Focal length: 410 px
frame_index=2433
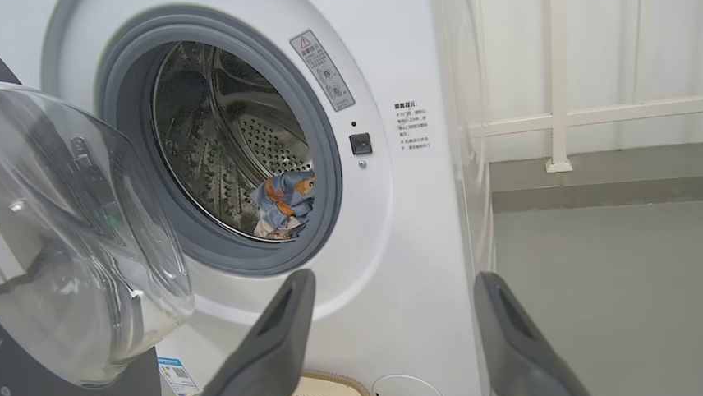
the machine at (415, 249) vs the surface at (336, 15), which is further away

machine at (415, 249)

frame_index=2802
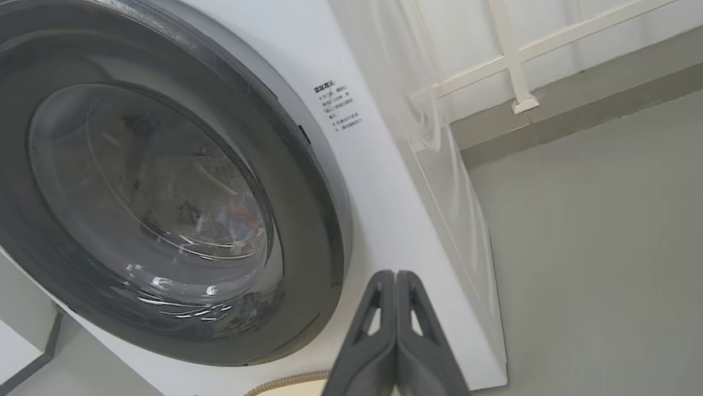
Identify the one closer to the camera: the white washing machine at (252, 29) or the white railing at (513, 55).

white washing machine

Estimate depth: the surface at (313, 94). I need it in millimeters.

364

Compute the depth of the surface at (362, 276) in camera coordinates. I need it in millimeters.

461

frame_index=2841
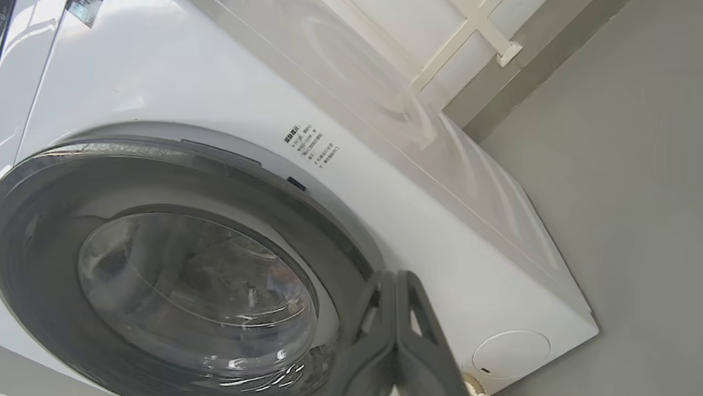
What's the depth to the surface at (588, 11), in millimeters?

949

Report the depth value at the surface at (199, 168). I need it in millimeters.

347

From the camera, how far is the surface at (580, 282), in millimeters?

567

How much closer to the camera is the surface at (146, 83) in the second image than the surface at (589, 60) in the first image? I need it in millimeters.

614

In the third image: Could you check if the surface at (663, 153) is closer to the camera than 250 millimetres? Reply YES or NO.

NO.

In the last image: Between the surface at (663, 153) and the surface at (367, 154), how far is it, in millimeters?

511

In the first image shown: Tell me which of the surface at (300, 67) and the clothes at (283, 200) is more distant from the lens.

clothes at (283, 200)

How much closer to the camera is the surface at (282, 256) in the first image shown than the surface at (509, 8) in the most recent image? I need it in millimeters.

546

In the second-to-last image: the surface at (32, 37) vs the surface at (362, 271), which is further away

surface at (362, 271)

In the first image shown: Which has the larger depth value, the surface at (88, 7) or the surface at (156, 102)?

surface at (156, 102)

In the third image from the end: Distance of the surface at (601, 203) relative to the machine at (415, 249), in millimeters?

857

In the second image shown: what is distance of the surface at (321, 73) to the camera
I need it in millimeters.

354

